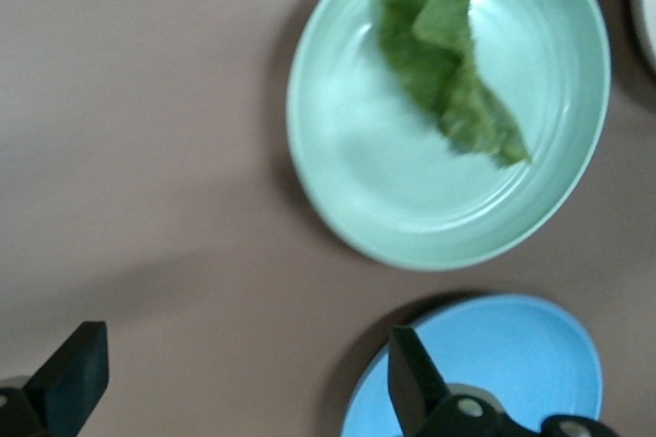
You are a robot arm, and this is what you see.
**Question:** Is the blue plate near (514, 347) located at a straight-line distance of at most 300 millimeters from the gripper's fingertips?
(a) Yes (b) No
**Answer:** (a) Yes

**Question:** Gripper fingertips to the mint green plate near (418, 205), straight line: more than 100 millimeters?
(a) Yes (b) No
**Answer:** (a) Yes

